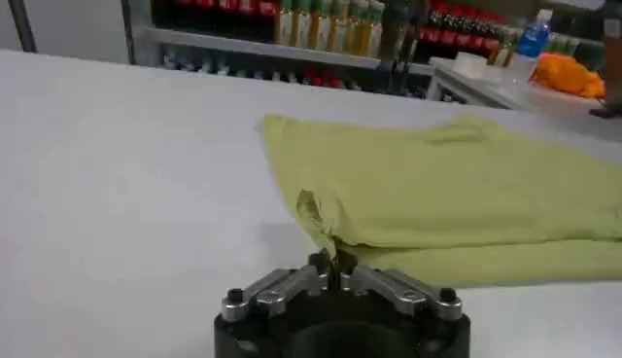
Estimate how far from the lens point (76, 335) is. Tell me briefly.
I'd estimate 15.4 centimetres.

what is distance of point (46, 323) to the camera
Tell me briefly.
15.6 centimetres from the camera.

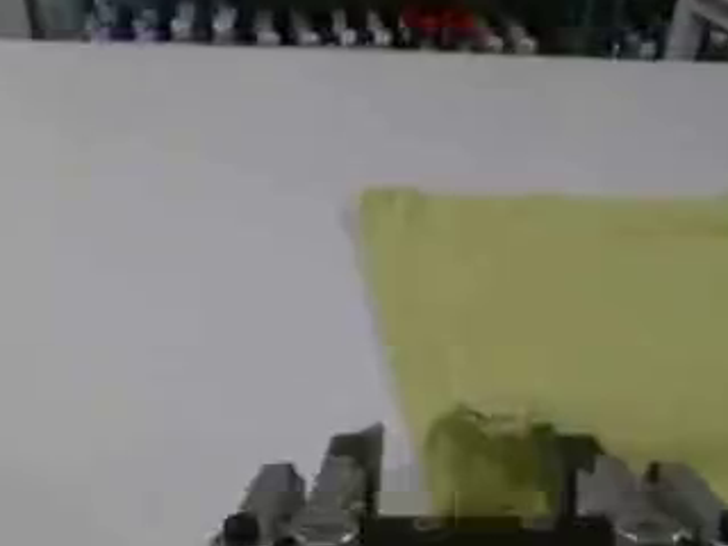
Estimate how far from the lens point (394, 369) is. Tell me briefly.
I'd estimate 33.6 centimetres.

what is distance of point (499, 39) to the camera
Tell me briefly.
145.1 centimetres from the camera.

